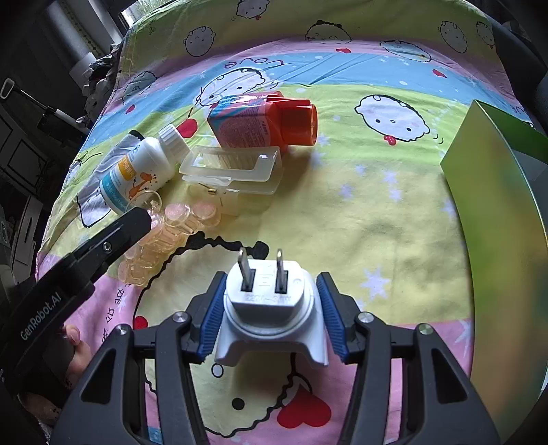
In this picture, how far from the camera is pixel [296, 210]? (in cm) Pixel [296, 210] sits about 14.9 cm away.
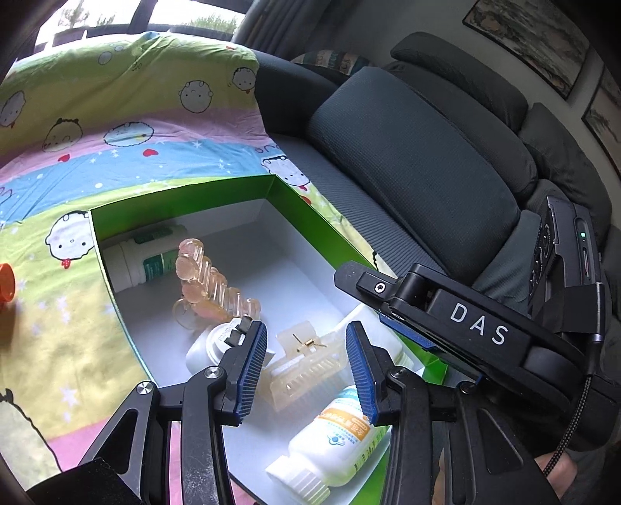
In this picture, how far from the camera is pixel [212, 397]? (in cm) Pixel [212, 397] sits about 6.7 cm away.
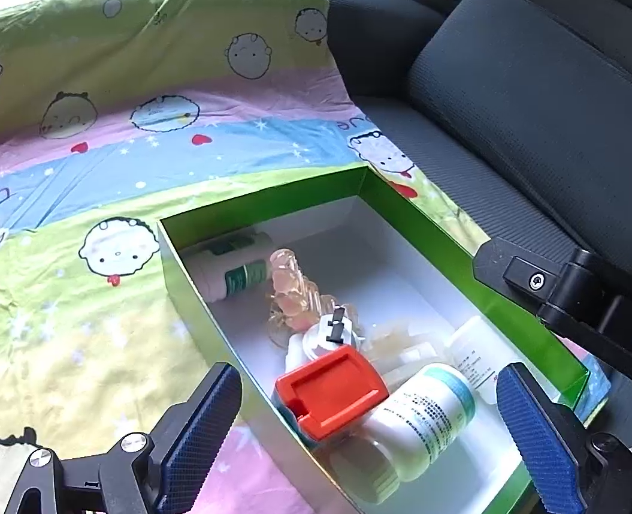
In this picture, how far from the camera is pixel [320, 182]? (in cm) Pixel [320, 182] sits about 31.9 cm away.
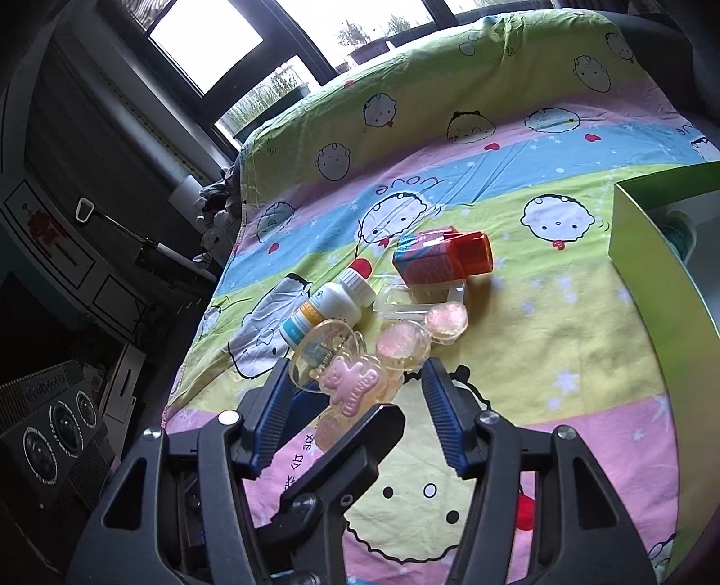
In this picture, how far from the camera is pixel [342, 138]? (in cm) Pixel [342, 138] sits about 50.3 cm away.
